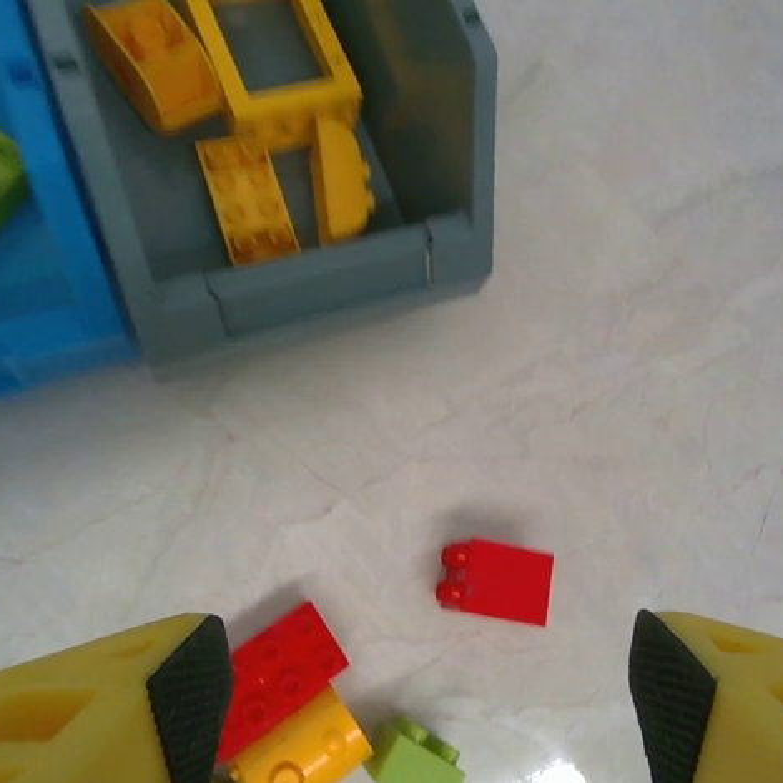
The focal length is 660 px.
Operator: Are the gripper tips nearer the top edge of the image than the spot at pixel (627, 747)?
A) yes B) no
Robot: A
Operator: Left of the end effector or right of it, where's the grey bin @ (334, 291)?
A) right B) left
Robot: B
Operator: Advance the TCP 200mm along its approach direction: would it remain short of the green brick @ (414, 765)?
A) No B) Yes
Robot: A
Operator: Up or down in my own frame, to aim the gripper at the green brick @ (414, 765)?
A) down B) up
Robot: A
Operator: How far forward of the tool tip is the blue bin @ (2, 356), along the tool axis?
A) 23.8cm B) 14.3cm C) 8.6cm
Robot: B
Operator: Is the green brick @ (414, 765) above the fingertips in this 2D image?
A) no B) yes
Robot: A
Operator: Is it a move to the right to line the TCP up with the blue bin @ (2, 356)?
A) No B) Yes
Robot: A
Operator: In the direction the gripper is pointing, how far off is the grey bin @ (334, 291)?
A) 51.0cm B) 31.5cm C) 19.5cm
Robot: C
